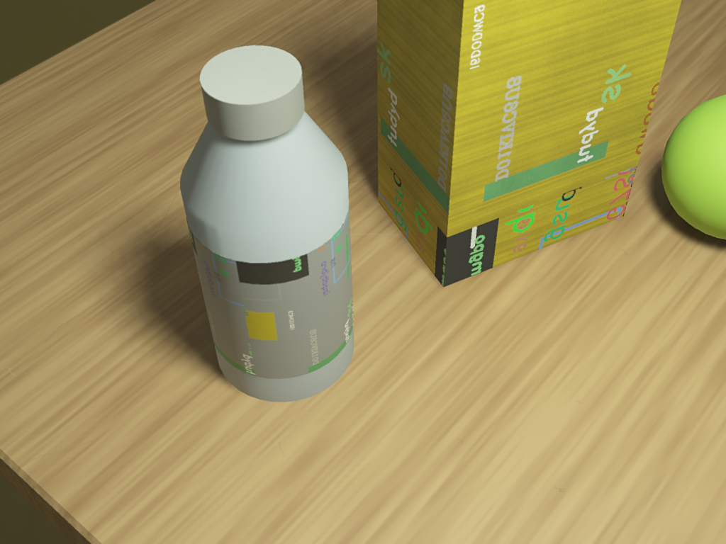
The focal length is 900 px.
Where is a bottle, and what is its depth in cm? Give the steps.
Location: (270, 229)
Edges: (190, 240), (349, 207)
Size in the image = √((349 − 190)² + (240 − 207)²) = 162 px
Actual size ≈ 5.3 cm
Distance from the camera = focal length × actual size ÷ size in the image = 900 × 5.3 ÷ 162 = 29.4 cm
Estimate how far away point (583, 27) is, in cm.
31.4
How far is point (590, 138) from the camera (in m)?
0.358
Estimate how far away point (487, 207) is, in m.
0.357
